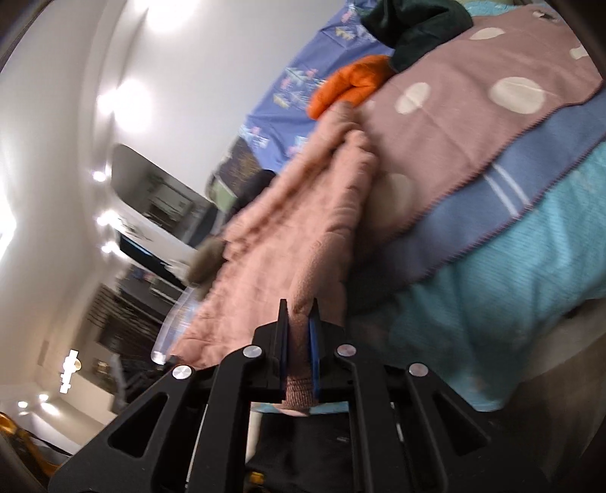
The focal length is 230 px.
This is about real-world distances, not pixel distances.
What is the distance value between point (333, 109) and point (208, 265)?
0.692 meters

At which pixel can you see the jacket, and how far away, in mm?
[303,227], 331 mm

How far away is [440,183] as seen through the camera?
0.163 m

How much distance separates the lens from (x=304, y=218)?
344 mm

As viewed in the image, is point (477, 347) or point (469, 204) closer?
point (477, 347)

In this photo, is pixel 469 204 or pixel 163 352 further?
pixel 163 352

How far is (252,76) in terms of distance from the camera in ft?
4.226

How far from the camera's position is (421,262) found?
0.511 ft

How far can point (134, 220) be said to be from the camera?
3062 millimetres

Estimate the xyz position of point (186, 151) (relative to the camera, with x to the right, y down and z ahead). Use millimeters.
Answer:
(-1089, -929, 1902)

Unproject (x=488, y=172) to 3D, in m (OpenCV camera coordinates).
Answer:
(0.141, -0.057, 0.125)

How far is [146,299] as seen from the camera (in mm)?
3961

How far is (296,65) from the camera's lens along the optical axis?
42.64 inches

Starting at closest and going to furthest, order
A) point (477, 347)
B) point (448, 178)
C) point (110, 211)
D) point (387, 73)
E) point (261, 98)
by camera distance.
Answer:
point (477, 347) < point (448, 178) < point (387, 73) < point (261, 98) < point (110, 211)

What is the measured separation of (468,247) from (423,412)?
4.73 inches

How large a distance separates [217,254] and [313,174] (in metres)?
0.573

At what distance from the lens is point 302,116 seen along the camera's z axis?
1.238 metres

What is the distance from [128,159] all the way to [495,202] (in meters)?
3.851
